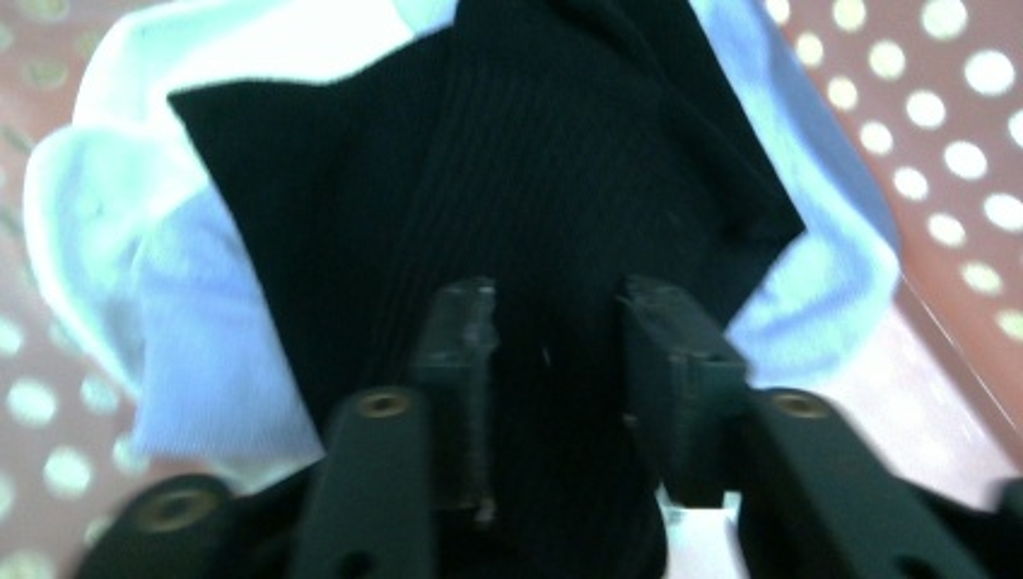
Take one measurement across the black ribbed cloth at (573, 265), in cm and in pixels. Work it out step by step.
Actual span ≈ 12.5 cm
Edge pixels: (300, 388), (773, 176)
Apparent span = √((773 - 300)² + (388 - 176)²) = 518 px
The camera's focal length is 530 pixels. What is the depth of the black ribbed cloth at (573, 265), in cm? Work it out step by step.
Distance = focal length · actual span / apparent span = 530 · 12.5 / 518 = 12.8 cm
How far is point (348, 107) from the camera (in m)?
0.13
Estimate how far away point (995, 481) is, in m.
0.15
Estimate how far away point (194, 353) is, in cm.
11.9
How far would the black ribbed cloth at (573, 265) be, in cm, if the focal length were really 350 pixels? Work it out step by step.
Distance = focal length · actual span / apparent span = 350 · 12.5 / 518 = 8.4 cm
